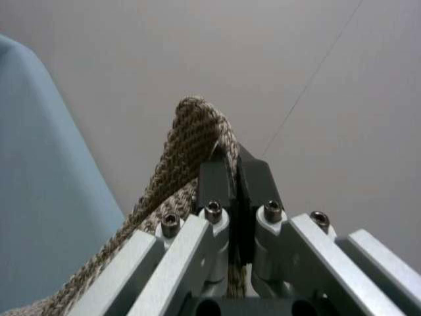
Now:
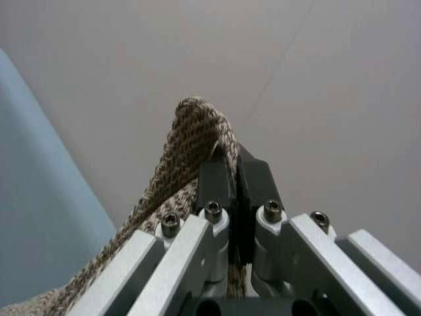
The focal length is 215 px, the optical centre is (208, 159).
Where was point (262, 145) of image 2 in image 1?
[289, 172]
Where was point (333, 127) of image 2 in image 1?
[365, 160]
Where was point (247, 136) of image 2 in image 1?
[274, 162]
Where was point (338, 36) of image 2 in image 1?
[371, 68]
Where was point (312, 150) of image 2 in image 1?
[342, 182]
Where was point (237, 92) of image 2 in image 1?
[264, 117]
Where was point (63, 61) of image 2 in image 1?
[97, 76]
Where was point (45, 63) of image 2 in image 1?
[80, 77]
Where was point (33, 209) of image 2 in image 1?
[64, 215]
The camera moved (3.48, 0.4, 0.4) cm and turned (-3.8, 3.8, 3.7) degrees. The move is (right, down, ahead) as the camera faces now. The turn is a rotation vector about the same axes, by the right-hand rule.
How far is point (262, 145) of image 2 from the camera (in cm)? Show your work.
In image 1: (289, 172)
Lens distortion: small
Without the rotation = (289, 172) rotated by (3.8, -3.8, -3.7) degrees = (273, 153)
Disparity in x = 273 - 262 = 11 px
Pixels from centre = 273 - 208 = 65 px
Depth = (focal length * move right - pixels from centre * move ahead) / disparity = (215 * 3.48 - 65 * 0.4) / 11 = (748.2 - 26) / 11 = 722.2 / 11 = 65.7 cm
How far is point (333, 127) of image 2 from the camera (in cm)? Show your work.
In image 1: (365, 160)
Lens distortion: small, but non-square pixels can throw off triangulation
Depth by eye: about 60.8 cm
